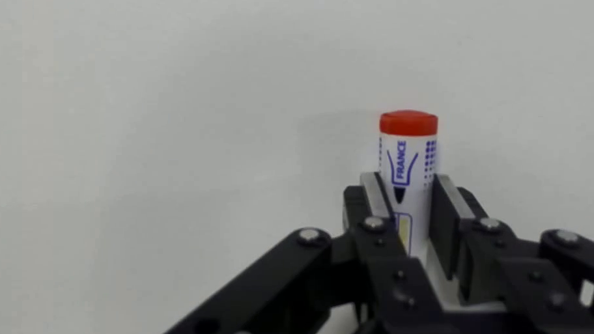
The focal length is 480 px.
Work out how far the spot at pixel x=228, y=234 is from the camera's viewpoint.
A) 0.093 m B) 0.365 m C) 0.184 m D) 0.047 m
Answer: C
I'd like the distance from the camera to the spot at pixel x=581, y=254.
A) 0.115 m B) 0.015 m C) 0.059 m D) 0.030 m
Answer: A
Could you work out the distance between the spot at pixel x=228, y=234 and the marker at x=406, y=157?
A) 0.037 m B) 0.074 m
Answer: B
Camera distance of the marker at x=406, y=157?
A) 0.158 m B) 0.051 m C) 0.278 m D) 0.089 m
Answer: A
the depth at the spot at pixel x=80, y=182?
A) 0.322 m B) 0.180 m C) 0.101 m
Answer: B
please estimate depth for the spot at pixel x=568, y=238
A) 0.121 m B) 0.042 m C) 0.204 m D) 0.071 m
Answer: A
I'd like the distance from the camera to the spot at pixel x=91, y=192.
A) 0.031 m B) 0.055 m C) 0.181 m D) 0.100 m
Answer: C
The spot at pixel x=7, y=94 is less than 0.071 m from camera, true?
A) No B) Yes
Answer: A
